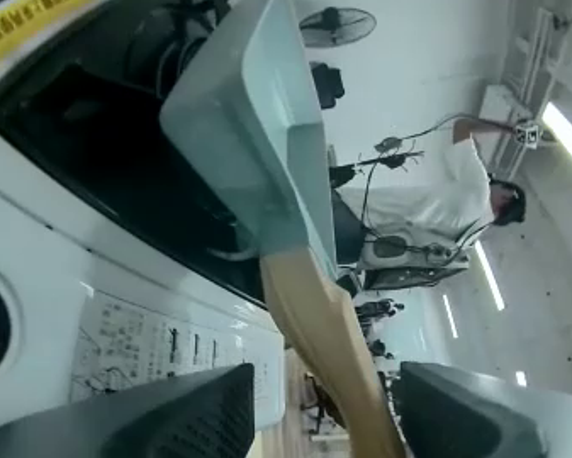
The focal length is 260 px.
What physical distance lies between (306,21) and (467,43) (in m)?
1.85

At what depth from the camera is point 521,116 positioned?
6.315 ft

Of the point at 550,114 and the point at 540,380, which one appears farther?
the point at 540,380

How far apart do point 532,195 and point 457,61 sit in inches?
79.05

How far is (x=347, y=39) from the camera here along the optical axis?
221.5 cm

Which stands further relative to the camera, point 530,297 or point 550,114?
point 530,297

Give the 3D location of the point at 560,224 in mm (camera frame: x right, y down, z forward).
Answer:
(3196, -105, 2002)

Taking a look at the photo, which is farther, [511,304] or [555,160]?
[511,304]

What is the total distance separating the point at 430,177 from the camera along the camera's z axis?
12.593ft

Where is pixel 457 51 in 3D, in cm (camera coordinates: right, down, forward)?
(186.9, -208.7, 221.4)

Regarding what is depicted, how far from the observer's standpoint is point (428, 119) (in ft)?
9.88

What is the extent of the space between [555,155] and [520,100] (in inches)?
29.80

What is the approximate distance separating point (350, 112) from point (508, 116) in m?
1.91

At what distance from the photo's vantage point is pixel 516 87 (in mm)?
2077

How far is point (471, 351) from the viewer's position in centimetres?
435.0

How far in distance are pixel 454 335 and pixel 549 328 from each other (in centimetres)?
247.2

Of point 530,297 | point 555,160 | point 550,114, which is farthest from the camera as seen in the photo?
point 530,297

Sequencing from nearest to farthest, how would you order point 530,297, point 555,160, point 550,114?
1. point 550,114
2. point 555,160
3. point 530,297

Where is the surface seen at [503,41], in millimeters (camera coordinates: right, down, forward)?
(2392, -2252, 1954)

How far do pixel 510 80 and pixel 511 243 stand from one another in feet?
8.51

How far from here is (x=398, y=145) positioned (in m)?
2.35

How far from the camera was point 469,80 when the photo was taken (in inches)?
96.87

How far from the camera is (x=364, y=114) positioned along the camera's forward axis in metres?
3.08
